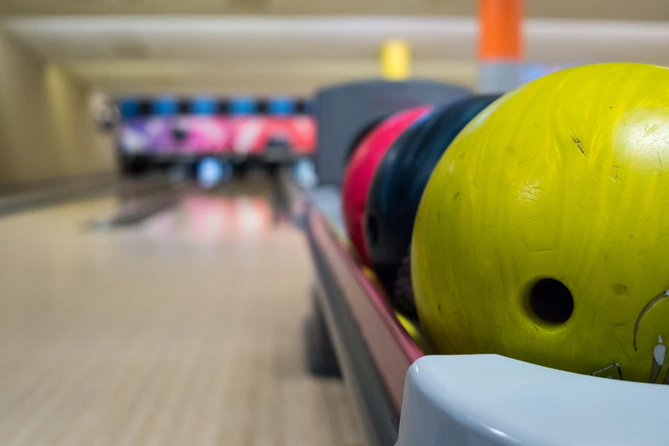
> Guess how far pixel (460, 330) is from the lens. (in millimetres) Roughly is fine.
approximately 874 mm
> How far away does the red bowling ball seen at (367, 171) sit from the point where this was shot? (in millimetres) Roughly is fine.
approximately 1125 mm
> The dark gray machine housing seen at (364, 114) — depth? (in millimetres) Roughly is fine.
approximately 1844 mm
> please estimate depth for the black bowling ball seen at (407, 192)
(in millimetres) Roughly is fine.
approximately 987 mm
> How far is pixel (544, 96) from me, looking through this camera? (in millimetres) Roughly is fine.
approximately 870 mm
> Quick one: depth of pixel (497, 269)? (in millimetres) Roughly is fine.
approximately 855 mm
